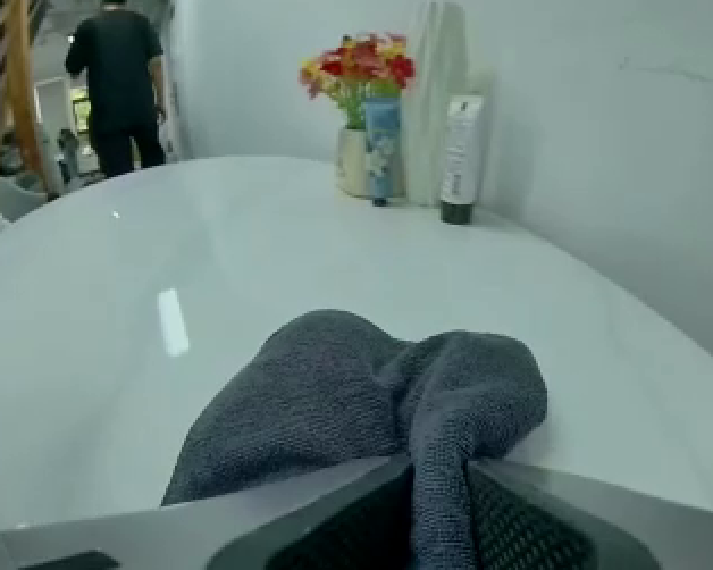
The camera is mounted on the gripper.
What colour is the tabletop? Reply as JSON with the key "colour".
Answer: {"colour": "white"}
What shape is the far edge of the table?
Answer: Curved and rounded
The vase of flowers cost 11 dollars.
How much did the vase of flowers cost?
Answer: 11 dollars
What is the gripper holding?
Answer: A dark grey cloth
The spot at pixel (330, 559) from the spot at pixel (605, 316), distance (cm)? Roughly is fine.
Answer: 21 centimetres
